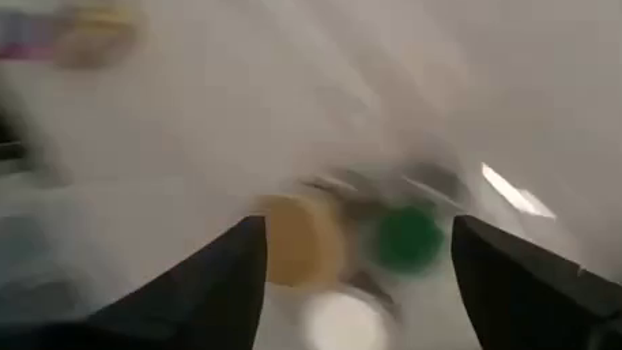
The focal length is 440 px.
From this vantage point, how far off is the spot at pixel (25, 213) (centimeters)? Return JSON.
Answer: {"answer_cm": 46.6}
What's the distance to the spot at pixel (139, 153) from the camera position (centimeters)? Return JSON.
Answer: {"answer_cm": 40.4}
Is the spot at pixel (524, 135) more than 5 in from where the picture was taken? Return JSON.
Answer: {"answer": true}
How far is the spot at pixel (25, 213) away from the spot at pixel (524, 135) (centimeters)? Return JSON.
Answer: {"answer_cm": 48.0}
